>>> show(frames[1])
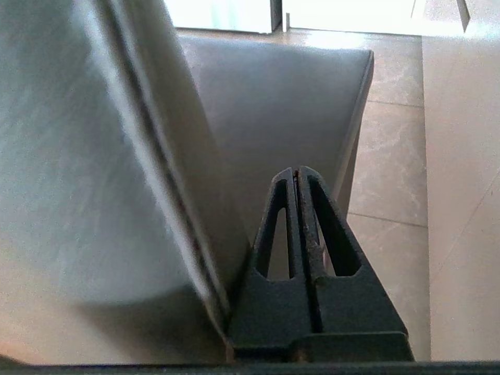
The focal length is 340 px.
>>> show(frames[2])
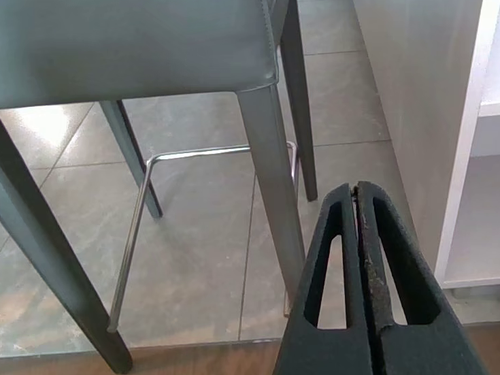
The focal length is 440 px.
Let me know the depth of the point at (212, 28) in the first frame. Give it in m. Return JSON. {"result_m": 1.91}
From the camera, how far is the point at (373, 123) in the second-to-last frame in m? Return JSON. {"result_m": 1.21}
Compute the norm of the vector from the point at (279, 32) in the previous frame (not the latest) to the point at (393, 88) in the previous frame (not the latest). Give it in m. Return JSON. {"result_m": 0.79}
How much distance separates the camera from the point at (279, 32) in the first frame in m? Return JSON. {"result_m": 1.84}
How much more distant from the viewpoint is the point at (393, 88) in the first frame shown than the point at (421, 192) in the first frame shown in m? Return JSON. {"result_m": 0.39}
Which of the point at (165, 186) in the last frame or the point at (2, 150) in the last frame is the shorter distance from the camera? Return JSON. {"result": "point at (2, 150) in the last frame"}
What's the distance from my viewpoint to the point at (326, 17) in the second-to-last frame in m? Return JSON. {"result_m": 1.75}
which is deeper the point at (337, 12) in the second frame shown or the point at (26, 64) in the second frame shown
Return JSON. {"result": "point at (337, 12) in the second frame shown"}
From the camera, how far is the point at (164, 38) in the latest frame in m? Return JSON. {"result_m": 0.42}
